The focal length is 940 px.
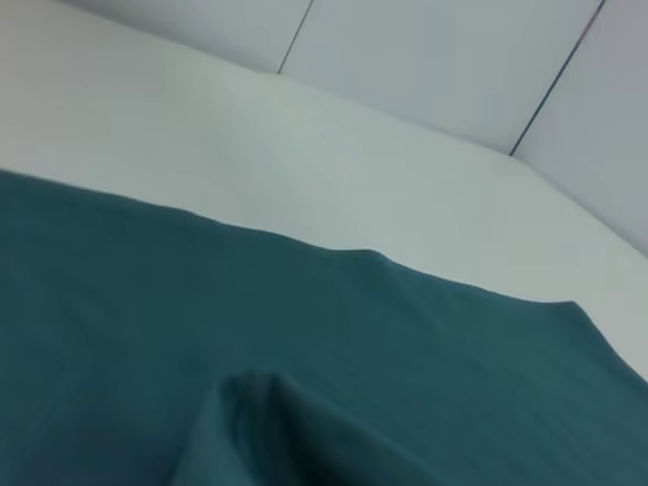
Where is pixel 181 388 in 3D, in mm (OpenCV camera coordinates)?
(-60, 62, 393)

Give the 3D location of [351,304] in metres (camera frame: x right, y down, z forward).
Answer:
(0.016, 0.037, 0.565)

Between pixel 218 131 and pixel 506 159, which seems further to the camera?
pixel 506 159

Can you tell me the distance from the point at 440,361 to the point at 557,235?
48.6cm

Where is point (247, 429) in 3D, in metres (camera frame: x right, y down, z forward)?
(-0.031, 0.077, 0.384)

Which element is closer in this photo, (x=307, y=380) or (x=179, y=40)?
(x=307, y=380)

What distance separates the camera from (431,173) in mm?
980

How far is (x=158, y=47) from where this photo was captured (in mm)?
912

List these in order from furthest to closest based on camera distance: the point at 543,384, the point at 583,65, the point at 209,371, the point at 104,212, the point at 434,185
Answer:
the point at 583,65 > the point at 434,185 > the point at 543,384 > the point at 104,212 > the point at 209,371

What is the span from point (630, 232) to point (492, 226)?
11.76 inches

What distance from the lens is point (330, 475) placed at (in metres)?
0.380

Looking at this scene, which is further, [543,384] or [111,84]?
[111,84]

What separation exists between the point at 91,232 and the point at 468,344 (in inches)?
9.76

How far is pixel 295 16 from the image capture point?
102.4 cm

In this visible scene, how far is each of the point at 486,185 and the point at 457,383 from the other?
535 mm

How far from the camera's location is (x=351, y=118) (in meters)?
1.031

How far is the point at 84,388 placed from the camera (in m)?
0.359

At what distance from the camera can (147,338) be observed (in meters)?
0.416

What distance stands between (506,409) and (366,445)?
161 mm

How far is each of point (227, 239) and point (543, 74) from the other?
78.6 centimetres

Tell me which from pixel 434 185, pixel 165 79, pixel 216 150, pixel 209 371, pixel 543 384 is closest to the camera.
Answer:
pixel 209 371

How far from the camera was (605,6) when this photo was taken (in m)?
1.216

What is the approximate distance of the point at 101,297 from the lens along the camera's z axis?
0.429m
